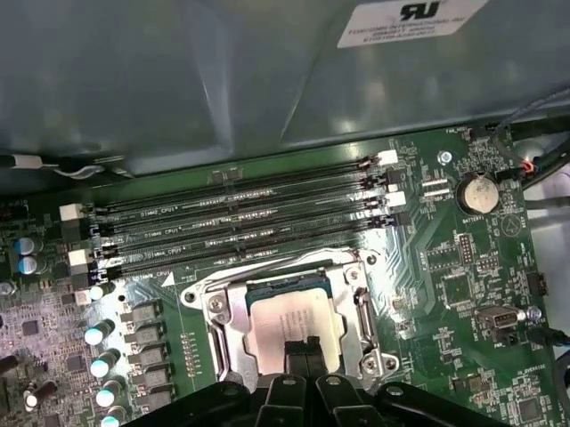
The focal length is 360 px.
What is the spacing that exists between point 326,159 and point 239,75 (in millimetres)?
100

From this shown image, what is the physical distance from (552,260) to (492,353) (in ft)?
0.243

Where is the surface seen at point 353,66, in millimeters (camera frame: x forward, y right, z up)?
(94, 19, 41)

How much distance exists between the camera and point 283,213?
17.9cm

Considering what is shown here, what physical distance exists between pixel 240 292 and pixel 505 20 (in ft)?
0.466

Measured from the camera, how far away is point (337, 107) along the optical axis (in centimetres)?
12.9

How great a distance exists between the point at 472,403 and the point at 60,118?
23.0cm

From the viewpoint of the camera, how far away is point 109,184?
0.559 feet

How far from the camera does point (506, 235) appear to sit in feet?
0.645

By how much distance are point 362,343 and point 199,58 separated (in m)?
0.153

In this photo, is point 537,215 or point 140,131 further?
point 537,215

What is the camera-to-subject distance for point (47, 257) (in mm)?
167

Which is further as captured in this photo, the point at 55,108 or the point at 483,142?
the point at 483,142

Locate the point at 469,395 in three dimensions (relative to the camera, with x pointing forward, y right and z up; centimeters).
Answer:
(19.0, 10.2, -9.7)

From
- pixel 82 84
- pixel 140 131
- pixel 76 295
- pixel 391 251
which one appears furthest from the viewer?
pixel 391 251

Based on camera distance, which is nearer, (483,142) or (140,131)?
(140,131)

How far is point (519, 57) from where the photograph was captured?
0.111 meters

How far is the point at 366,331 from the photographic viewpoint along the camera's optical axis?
0.584ft

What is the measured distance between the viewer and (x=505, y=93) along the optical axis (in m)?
0.153

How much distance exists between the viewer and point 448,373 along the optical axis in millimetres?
189

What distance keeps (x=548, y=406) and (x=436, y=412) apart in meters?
0.161

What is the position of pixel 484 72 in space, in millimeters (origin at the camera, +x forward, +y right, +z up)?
(119, 69, 49)

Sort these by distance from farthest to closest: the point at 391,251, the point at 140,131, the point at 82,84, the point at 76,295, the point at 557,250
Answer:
the point at 557,250
the point at 391,251
the point at 76,295
the point at 140,131
the point at 82,84
